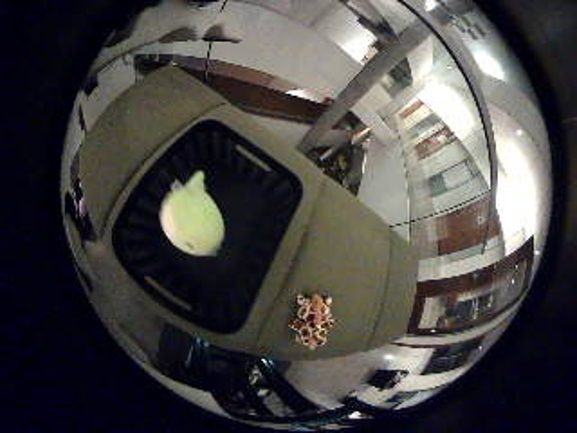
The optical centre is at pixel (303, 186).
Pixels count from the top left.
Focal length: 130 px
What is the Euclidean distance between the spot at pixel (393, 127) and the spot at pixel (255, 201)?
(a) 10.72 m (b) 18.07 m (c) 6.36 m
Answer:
c
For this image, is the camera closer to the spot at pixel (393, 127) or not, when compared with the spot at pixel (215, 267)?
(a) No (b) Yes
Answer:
a
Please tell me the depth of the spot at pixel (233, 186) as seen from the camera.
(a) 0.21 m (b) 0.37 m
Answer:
b
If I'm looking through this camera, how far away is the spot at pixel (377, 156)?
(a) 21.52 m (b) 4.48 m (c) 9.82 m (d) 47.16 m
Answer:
b
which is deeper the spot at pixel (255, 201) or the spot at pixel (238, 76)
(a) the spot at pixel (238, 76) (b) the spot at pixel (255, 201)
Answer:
a
